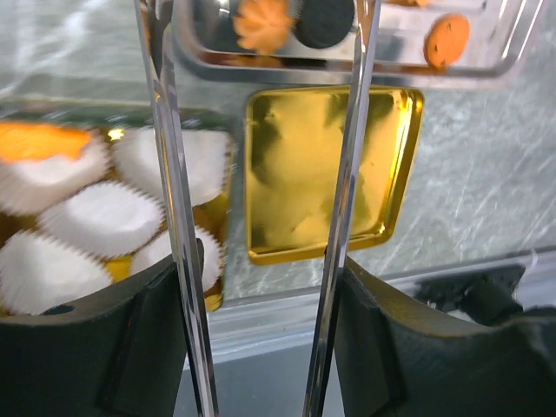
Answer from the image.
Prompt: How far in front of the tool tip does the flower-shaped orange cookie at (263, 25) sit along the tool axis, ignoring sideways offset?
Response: 7 inches.

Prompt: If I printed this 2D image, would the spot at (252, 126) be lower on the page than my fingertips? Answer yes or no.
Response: No.

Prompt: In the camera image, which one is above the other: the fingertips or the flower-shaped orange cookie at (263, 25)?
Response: The flower-shaped orange cookie at (263, 25).

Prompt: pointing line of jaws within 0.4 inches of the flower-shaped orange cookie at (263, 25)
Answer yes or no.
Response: No.

